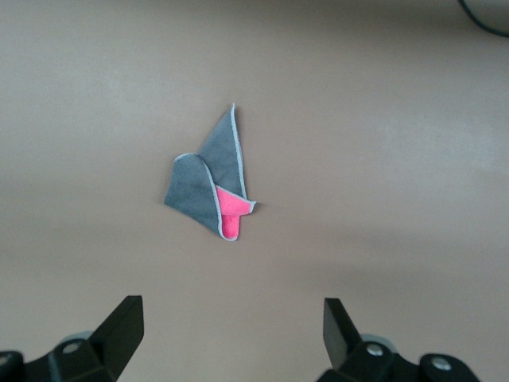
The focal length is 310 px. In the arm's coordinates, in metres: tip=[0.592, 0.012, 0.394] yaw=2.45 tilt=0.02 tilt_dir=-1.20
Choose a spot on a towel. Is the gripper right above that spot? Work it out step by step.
Towel: at (207, 186)
Spot straight below the gripper: (252, 203)
Gap right in the picture ≈ -0.077 m
Gap up in the picture ≈ 0.031 m
Picture right, in the arm's axes = (cos(yaw), sin(yaw)) = (cos(2.45), sin(2.45)) = (-0.770, 0.638)
Picture up, in the arm's axes = (-sin(yaw), cos(yaw)) = (-0.638, -0.770)
Move = gap right × picture right + gap up × picture up = -0.077 × (-0.770, 0.638) + 0.031 × (-0.638, -0.770) = (0.040, -0.073) m
Target = tip + move = (0.592, 0.012) + (0.040, -0.073) = (0.632, -0.061) m
Length of the move = √(0.040² + (-0.073)²) = 0.083 m
Lined up (within 0.02 m)? 0.083 ≥ 0.02, so no
